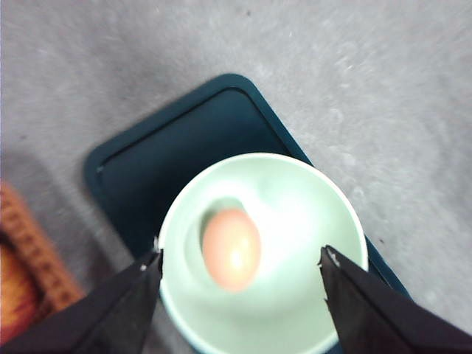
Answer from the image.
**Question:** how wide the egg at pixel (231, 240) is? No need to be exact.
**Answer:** Approx. 5 cm.

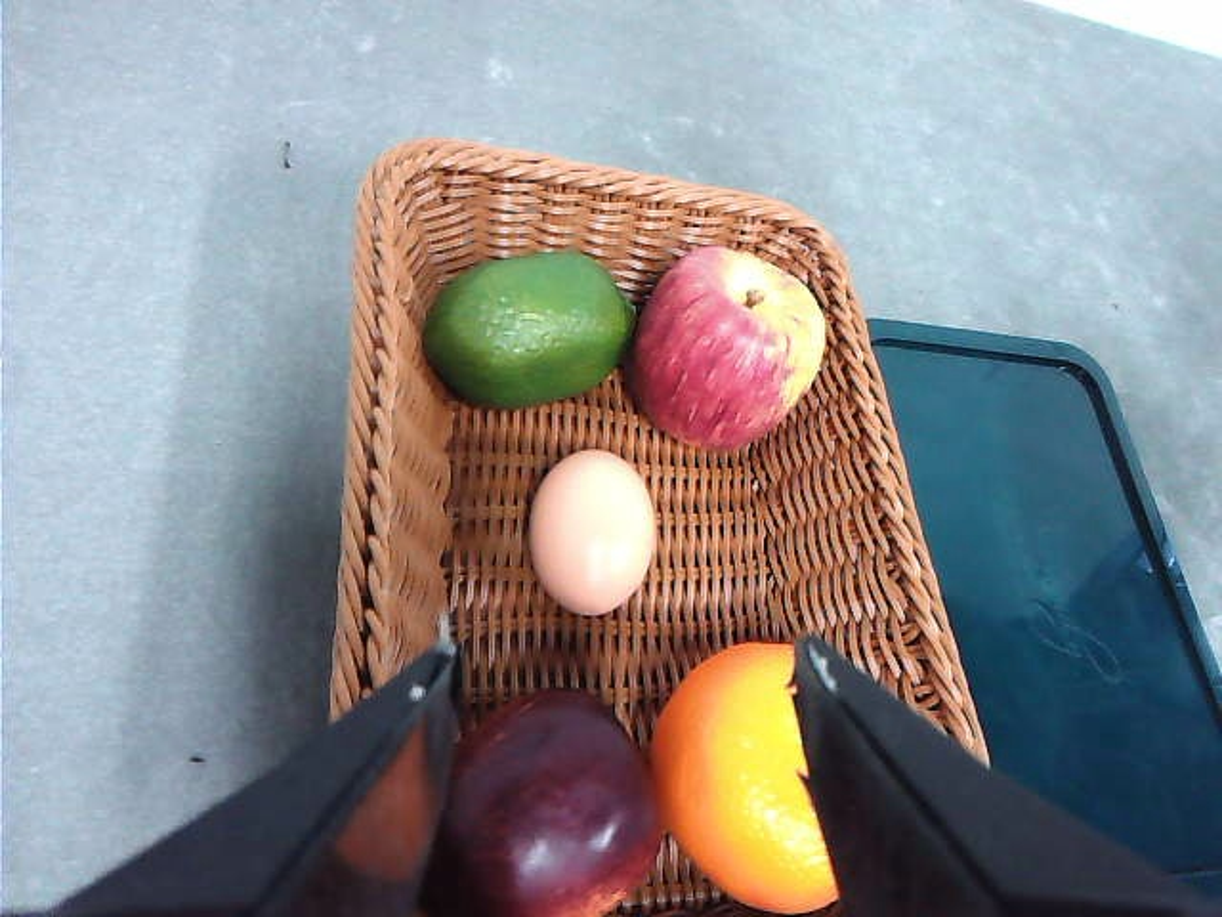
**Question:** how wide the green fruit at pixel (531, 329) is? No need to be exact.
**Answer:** Approx. 5 cm.

